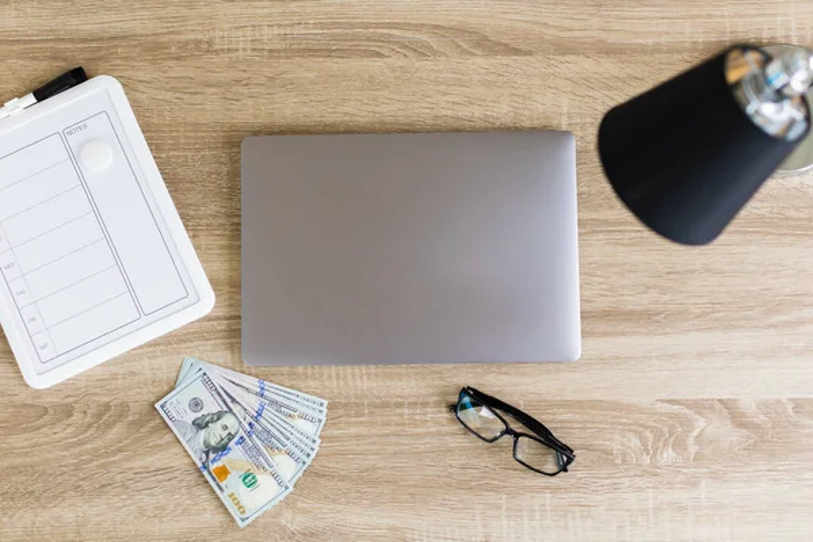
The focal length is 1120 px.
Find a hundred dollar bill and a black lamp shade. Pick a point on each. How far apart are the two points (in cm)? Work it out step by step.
Hundred dollar bill: at (222, 449), depth ≈ 116.1 cm
Black lamp shade: at (687, 155), depth ≈ 85.2 cm
Offset in the image plane ≈ 48.5 cm
Depth offset = 116.1 - 85.2 = 30.9 cm
Total distance = √(offset in the image plane² + depth offset²) = √(48.5² + 30.9²) = 57.5 cm
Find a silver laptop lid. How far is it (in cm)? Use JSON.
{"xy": [408, 248], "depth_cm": 114.0}
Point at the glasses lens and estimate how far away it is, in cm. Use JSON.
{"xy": [480, 418], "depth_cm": 116.8}
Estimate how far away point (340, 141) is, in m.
1.154
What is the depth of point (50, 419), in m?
1.166
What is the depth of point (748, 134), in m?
0.829
